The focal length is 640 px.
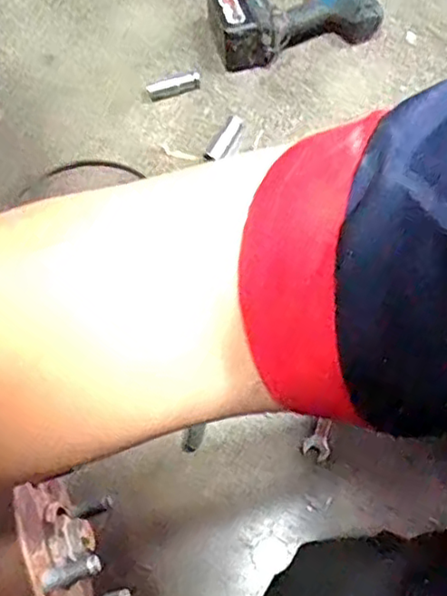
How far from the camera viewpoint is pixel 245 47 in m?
0.940

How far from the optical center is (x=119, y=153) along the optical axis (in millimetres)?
948

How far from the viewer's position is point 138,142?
0.949 metres

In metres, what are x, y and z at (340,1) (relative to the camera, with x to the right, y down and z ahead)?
(0.172, -0.435, 0.949)

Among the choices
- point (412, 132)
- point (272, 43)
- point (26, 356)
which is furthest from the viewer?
point (272, 43)

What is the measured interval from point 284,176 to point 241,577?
64.2 cm

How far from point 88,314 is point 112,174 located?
2.482 feet

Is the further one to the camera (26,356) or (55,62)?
(55,62)

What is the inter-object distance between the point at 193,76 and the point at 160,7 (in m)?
0.150

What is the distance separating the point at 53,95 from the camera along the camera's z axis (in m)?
0.985

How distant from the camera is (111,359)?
0.680 feet

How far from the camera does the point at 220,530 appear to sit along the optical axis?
0.736 meters

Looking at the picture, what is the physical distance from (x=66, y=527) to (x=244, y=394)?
0.820ft

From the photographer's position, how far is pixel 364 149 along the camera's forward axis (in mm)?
181

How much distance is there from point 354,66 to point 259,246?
84.9 cm

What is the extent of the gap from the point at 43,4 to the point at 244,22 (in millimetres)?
358

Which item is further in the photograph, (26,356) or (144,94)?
(144,94)

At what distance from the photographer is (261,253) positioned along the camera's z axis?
0.626ft

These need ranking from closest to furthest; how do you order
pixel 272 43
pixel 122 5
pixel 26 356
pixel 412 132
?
pixel 412 132 < pixel 26 356 < pixel 272 43 < pixel 122 5

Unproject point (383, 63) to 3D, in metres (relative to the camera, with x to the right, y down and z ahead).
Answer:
(0.240, -0.349, 0.962)

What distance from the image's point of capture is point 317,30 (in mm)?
981

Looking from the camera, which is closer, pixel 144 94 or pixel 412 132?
pixel 412 132

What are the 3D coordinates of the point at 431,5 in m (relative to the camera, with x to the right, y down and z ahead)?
(0.309, -0.433, 0.956)
